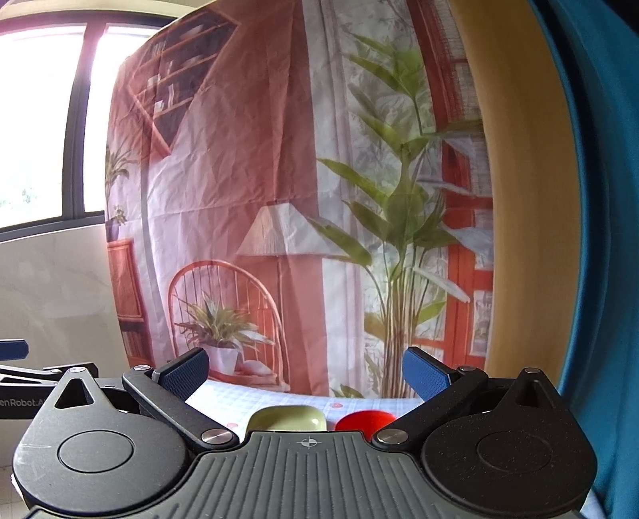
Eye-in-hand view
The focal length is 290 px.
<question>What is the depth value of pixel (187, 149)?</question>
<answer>0.759 metres</answer>
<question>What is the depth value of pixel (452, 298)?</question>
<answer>0.591 metres</answer>
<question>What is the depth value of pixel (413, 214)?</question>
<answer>0.592 metres</answer>
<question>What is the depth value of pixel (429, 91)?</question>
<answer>0.522 metres</answer>
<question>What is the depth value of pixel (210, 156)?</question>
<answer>0.737 metres</answer>
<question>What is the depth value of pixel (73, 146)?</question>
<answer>0.994 metres</answer>
